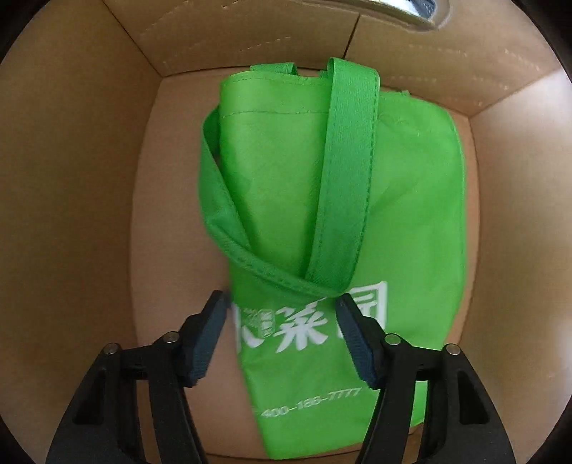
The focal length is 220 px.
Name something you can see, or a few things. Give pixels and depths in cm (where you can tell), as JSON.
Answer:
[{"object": "folded green bag", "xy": [411, 221], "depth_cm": 12.1}, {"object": "cardboard box", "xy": [72, 214]}]

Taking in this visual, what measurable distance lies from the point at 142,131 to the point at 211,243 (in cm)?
9.9

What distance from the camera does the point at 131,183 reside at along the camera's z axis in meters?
0.12

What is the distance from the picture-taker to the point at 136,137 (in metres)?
0.12

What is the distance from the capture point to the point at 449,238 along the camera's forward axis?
0.12 meters

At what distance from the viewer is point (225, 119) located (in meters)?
0.10

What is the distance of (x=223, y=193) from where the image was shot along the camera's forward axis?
0.304 ft

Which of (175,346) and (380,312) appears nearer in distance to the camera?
(175,346)

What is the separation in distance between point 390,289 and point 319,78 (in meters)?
0.13

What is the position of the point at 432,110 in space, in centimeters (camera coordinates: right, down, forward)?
(11.0, -9.2, 11.2)

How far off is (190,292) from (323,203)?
9.8 centimetres

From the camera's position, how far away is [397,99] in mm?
113

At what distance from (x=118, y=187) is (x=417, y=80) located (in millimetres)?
225

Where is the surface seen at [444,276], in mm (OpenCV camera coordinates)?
(116, 28, 124)

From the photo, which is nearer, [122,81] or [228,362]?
[122,81]

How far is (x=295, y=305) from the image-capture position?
0.11 meters

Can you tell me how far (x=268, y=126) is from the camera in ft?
0.32

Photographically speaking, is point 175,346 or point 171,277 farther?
point 171,277
